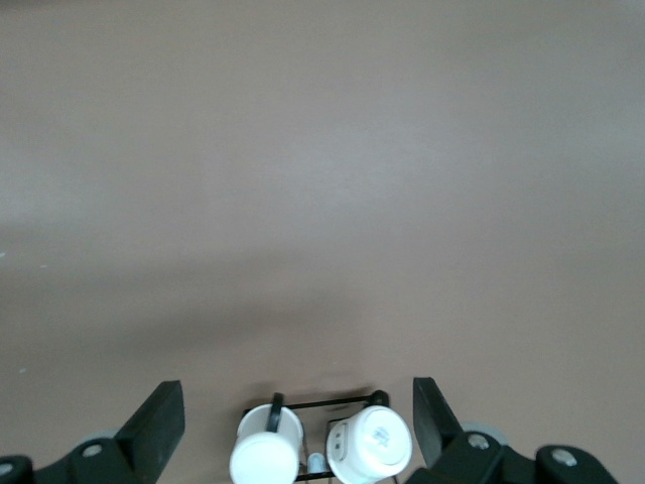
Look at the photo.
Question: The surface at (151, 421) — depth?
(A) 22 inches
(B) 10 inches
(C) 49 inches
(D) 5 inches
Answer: D

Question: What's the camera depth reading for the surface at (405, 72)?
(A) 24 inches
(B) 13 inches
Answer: A

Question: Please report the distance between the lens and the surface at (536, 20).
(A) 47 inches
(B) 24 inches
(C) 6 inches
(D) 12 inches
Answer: B

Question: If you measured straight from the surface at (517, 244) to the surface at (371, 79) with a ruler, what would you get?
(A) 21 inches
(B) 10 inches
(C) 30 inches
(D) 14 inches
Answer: D

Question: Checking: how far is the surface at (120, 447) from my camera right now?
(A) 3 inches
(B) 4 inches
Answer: B

